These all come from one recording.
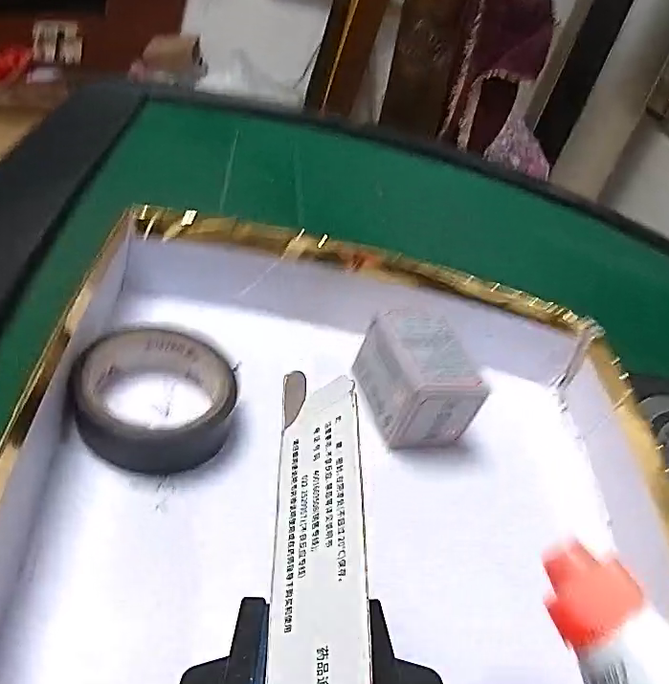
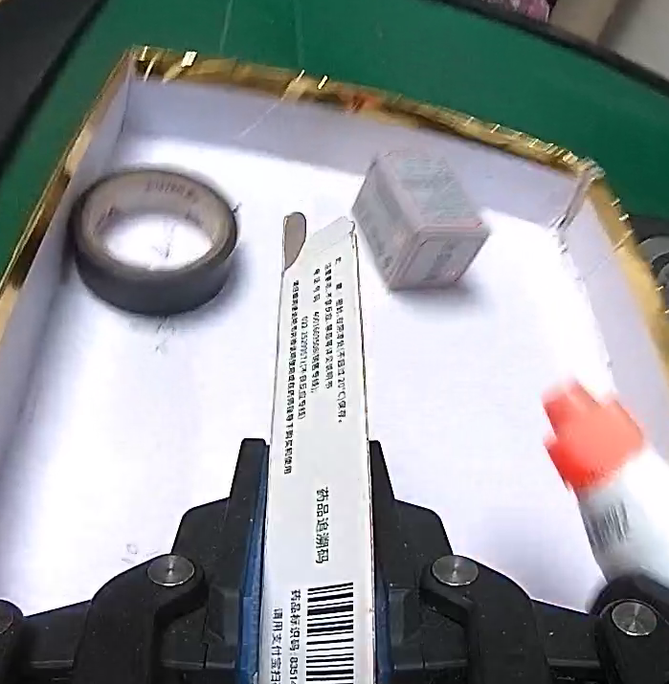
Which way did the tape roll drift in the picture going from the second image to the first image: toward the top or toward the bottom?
toward the bottom
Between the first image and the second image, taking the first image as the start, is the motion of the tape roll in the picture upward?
yes
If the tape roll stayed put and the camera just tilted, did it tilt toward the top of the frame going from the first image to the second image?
no
